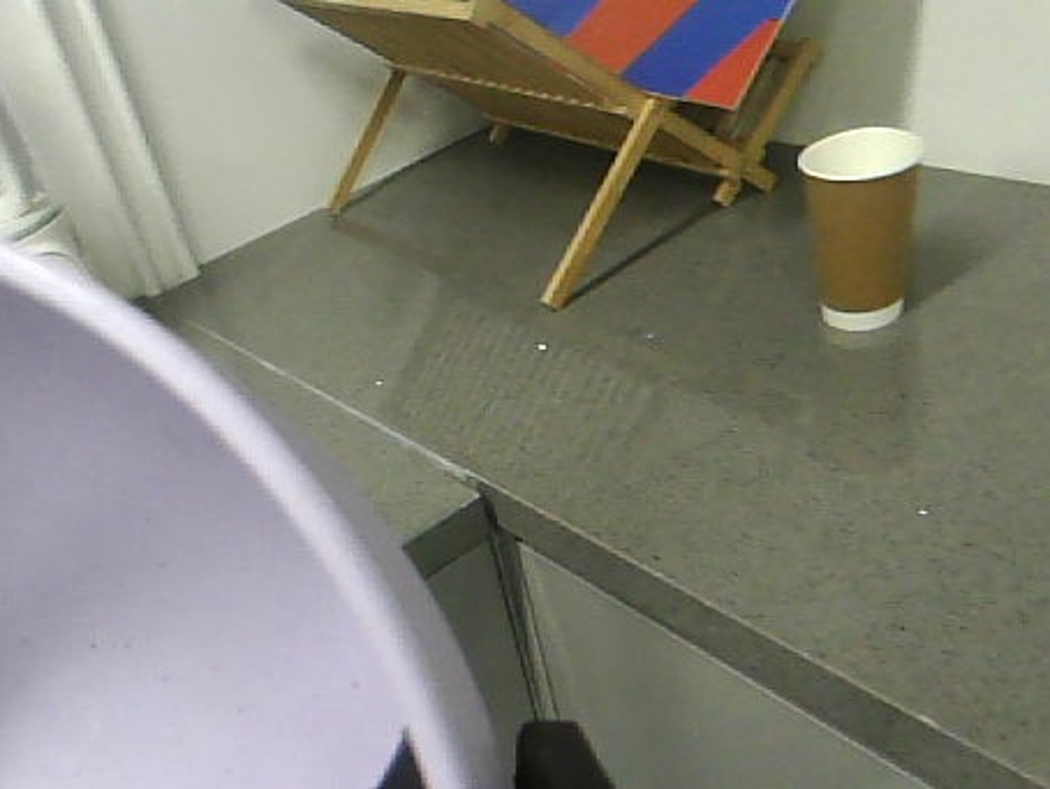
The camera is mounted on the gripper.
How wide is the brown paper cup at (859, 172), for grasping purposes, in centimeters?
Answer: 6.9 centimeters
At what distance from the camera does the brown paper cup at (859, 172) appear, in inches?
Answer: 34.8 inches
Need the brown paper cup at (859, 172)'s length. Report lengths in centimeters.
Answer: 15.1 centimeters
